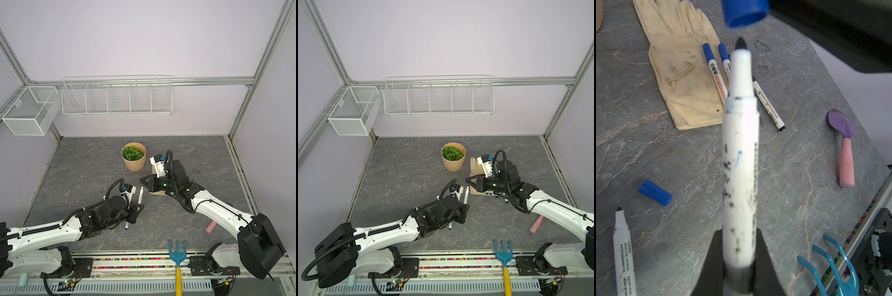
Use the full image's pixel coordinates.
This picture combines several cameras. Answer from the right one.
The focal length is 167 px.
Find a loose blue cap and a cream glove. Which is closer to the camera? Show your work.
Loose blue cap: at (655, 192), depth ~ 18.1 cm
Cream glove: at (683, 76), depth ~ 25.8 cm
Comparison: 18.1 < 25.8
Answer: loose blue cap
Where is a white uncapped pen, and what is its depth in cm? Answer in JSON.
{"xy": [741, 153], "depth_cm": 5.5}
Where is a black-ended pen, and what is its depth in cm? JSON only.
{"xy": [767, 105], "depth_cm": 31.1}
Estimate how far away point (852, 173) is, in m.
0.328
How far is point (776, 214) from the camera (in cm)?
25.0
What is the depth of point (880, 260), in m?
0.288
